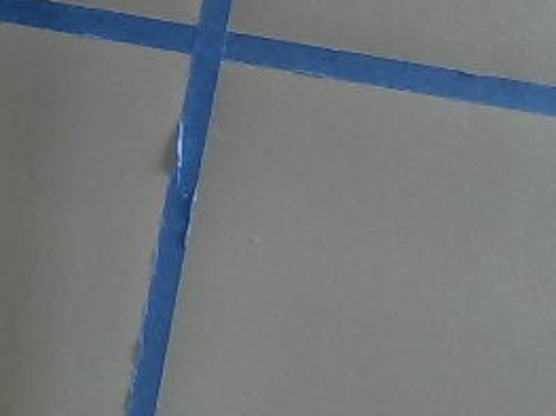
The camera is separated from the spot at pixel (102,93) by 0.333 m.
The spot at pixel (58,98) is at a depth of 0.331 m.
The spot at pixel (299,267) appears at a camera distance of 0.350 m.
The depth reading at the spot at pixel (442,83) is 0.346 m.
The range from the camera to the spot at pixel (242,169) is 0.343 m.
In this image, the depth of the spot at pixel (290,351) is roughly 0.355 m.
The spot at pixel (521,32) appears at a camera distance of 0.347 m.
